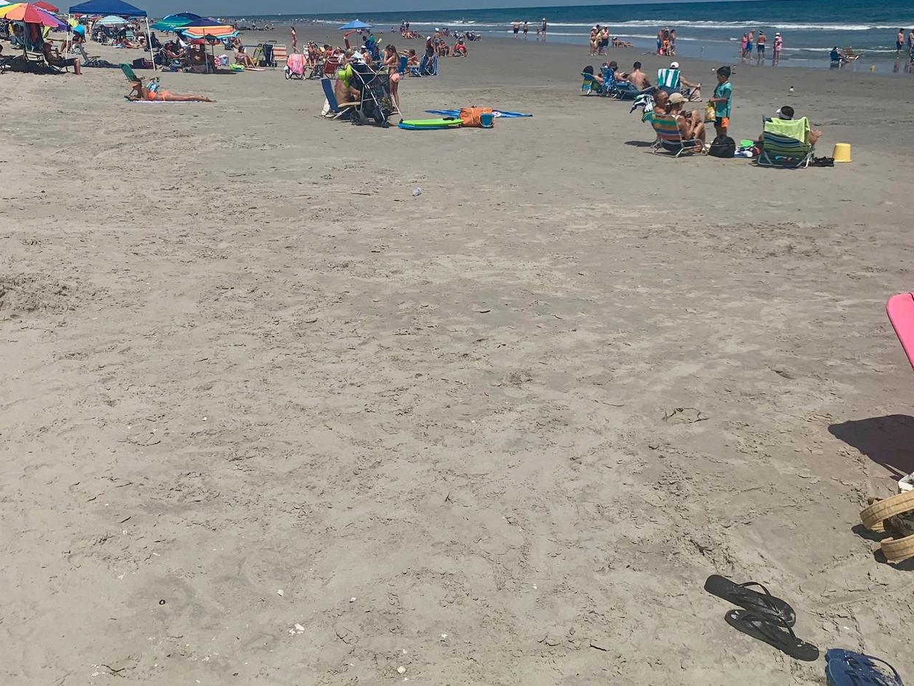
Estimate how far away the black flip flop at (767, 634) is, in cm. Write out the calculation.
Edges: (728, 610), (819, 656)
Physical span ≈ 36.8 cm
Span in pixels = √((819 − 728)² + (656 − 610)²) = 102 px
Focal length ≈ 740 px
Depth = focal length × physical span ÷ span in pixels = 740 × 36.8 ÷ 102 = 267.0 cm
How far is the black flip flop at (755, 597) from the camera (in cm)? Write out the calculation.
Edges: (706, 579), (795, 612)
Physical span ≈ 36.3 cm
Span in pixels = √((795 − 706)² + (612 − 579)²) = 95 px
Depth = focal length × physical span ÷ span in pixels = 740 × 36.3 ÷ 95 = 282.8 cm
